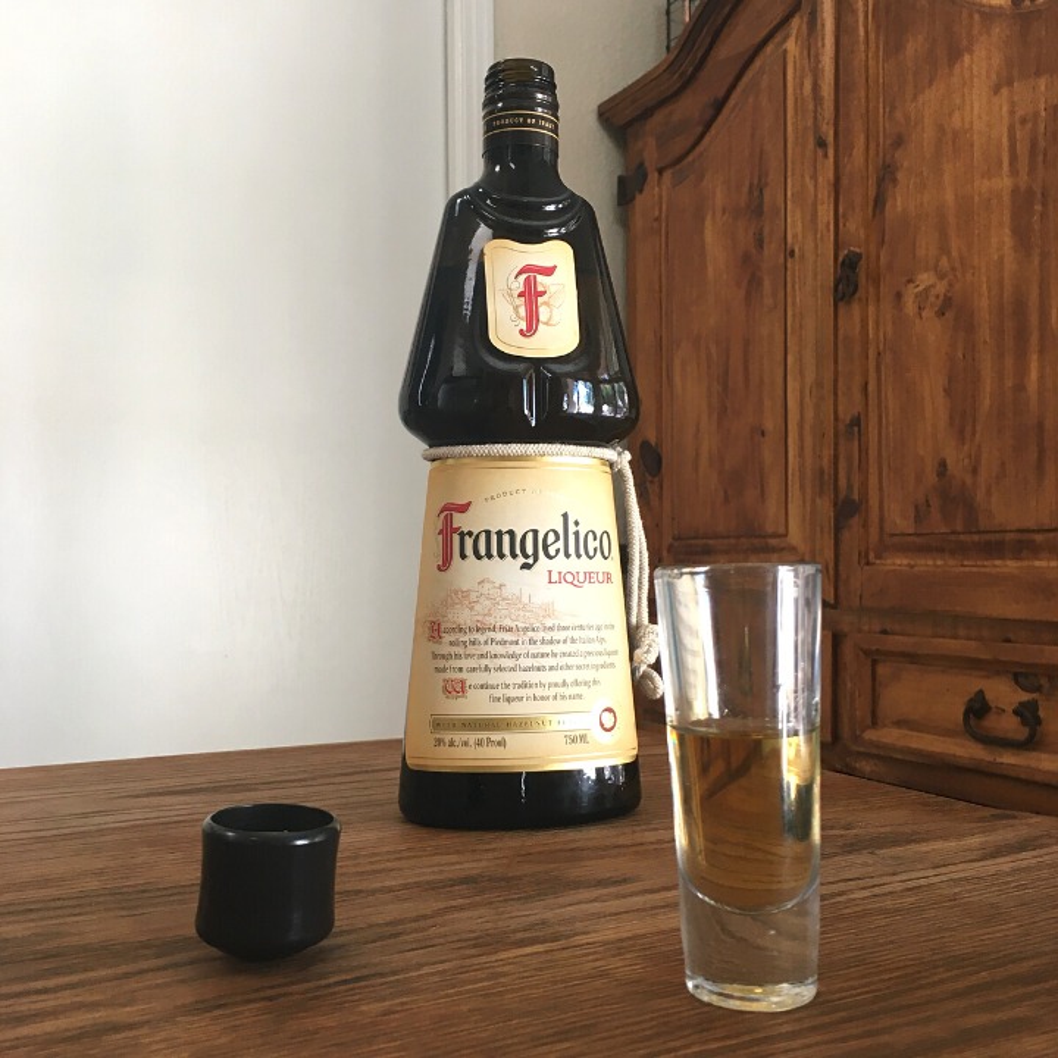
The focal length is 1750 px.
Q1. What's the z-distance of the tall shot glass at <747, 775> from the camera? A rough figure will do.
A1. 453 mm.

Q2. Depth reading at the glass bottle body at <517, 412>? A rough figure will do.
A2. 648 mm.

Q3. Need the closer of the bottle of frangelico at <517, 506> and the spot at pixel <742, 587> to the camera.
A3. The spot at pixel <742, 587>.

